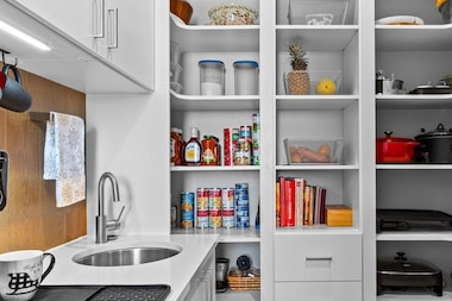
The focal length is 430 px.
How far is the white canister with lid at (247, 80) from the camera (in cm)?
248.0
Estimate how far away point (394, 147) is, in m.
2.357
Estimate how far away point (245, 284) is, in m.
2.424
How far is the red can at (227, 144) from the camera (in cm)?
252.0
